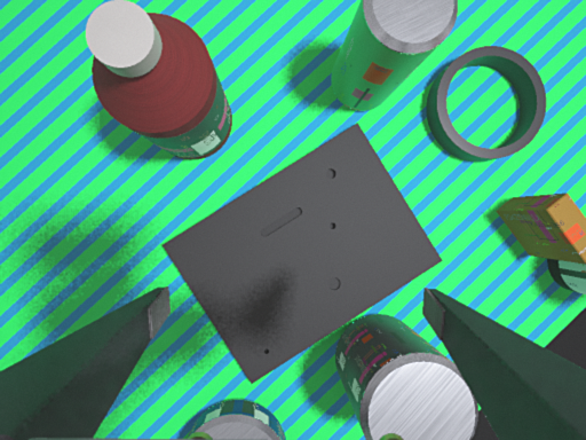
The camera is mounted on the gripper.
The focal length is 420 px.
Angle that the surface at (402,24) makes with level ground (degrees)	0
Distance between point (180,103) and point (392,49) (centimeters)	12
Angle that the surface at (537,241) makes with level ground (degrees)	90
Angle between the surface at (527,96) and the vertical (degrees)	0
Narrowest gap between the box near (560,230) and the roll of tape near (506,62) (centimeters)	4
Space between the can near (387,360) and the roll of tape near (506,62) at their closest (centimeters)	15
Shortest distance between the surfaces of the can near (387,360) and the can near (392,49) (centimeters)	17
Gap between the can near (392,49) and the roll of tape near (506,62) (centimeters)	3
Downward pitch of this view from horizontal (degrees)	87
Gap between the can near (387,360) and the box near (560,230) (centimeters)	12
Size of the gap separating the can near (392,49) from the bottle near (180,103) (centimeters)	9
